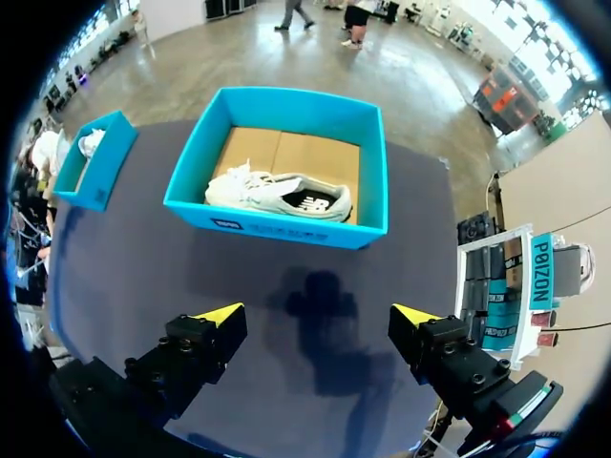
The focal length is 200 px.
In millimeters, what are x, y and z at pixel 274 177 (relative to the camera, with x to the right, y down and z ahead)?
(-78, -100, 337)

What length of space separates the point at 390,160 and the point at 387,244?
9.46 inches

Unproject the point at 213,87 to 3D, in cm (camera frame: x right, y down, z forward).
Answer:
(-110.4, -154.1, 145.8)

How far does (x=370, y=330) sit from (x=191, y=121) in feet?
2.49

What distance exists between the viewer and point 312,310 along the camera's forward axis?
390 mm

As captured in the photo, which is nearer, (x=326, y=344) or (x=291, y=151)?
(x=326, y=344)

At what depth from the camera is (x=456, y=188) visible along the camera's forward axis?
155.4 cm

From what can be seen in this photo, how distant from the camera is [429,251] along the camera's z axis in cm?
46.1

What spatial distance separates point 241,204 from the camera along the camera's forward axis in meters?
0.34

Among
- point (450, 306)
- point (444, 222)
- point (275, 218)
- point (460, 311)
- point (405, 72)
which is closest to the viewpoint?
point (275, 218)

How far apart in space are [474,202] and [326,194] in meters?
1.95

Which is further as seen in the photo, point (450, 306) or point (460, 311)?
point (460, 311)

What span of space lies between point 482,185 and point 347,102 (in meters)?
2.22

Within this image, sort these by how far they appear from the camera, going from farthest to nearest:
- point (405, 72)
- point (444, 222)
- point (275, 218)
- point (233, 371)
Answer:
point (405, 72) > point (444, 222) > point (233, 371) > point (275, 218)

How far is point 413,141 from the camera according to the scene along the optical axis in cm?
159.4

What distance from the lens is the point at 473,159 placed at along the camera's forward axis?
1736mm

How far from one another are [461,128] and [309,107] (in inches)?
103.95

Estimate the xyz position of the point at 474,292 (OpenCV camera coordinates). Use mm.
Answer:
(1071, 400, 1044)

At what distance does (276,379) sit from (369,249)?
0.36m

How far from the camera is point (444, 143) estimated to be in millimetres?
1685

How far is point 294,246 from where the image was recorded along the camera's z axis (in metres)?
0.42

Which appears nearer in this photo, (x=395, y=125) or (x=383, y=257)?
(x=383, y=257)

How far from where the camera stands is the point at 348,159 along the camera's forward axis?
478mm
